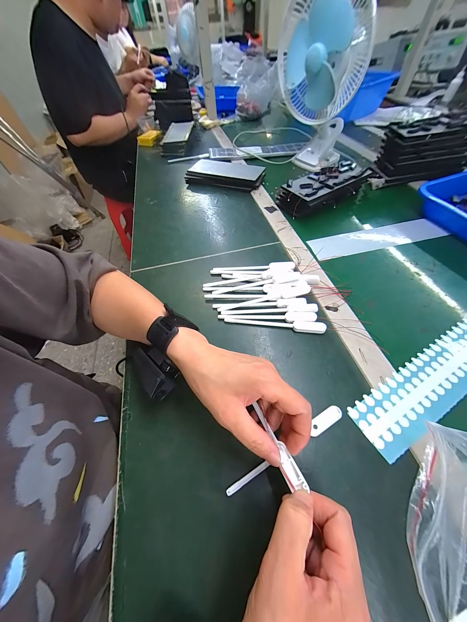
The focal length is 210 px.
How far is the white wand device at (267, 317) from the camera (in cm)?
31.2
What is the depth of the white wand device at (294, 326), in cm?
30.7
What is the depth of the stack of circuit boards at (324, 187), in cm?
48.4
